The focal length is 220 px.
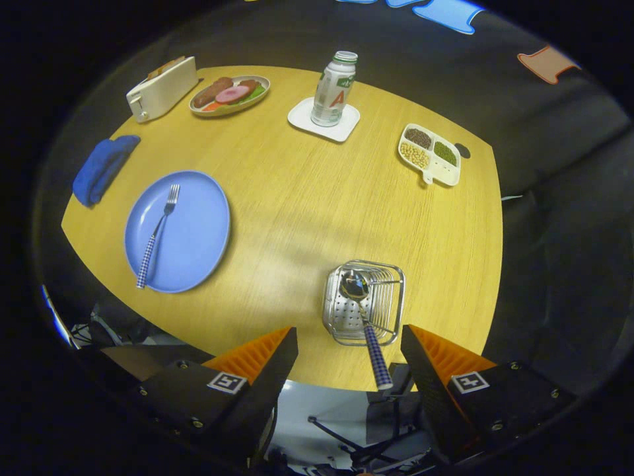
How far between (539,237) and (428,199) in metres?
0.413

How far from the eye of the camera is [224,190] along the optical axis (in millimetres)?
326

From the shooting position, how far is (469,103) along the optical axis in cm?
37.3

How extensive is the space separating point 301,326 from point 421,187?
0.344 m

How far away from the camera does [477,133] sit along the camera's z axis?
0.456m

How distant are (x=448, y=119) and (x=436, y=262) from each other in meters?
0.521

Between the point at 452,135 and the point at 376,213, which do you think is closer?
the point at 376,213

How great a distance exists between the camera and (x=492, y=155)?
453 millimetres

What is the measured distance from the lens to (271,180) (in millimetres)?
339

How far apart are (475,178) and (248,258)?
51.9 centimetres

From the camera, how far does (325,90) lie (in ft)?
0.926

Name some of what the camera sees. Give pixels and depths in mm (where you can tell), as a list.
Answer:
- wire cutlery holder [384, 281]
- blue cloth [104, 169]
- bottle [333, 89]: 276 mm
- wooden table [310, 185]: 343 mm
- fork [147, 256]
- white toaster [161, 89]

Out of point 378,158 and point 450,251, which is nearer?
point 450,251

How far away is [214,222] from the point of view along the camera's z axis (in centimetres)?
29.7

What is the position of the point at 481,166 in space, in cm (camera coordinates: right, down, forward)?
(42.0, -22.9, 42.1)

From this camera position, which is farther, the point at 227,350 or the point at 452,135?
the point at 452,135

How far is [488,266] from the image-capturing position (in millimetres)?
324

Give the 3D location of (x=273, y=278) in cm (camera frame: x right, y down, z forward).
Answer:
(-6.1, 6.3, 29.2)
